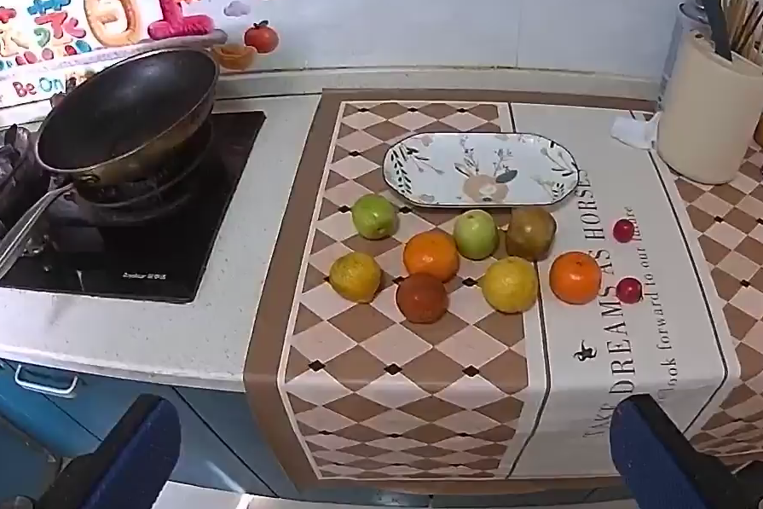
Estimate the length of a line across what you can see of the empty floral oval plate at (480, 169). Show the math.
Physical size: about 28.6 cm
Edge pixels: (383, 170), (580, 170)
Size in the image = 580 - 383 = 197 px
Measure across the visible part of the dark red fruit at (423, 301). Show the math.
Physical size: about 5.8 cm
Edge pixels: (406, 279), (438, 320)
Size in the image = sqrt((438 - 406)^2 + (320 - 279)^2) = 52 px
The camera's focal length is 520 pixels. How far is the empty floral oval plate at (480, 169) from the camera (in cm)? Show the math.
Depth = focal length * physical size / size in the image = 520 * 28.6 / 197 = 75.5 cm
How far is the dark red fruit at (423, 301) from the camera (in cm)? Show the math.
Depth = focal length * physical size / size in the image = 520 * 5.8 / 52 = 58.0 cm
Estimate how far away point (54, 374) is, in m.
0.622
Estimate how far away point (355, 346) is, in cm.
57.5
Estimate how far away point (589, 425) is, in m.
0.585
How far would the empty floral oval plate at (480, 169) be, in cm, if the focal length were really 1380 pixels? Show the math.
Depth = focal length * physical size / size in the image = 1380 * 28.6 / 197 = 200.3 cm
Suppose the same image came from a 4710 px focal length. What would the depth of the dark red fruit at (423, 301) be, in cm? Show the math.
Depth = focal length * physical size / size in the image = 4710 * 5.8 / 52 = 525.3 cm
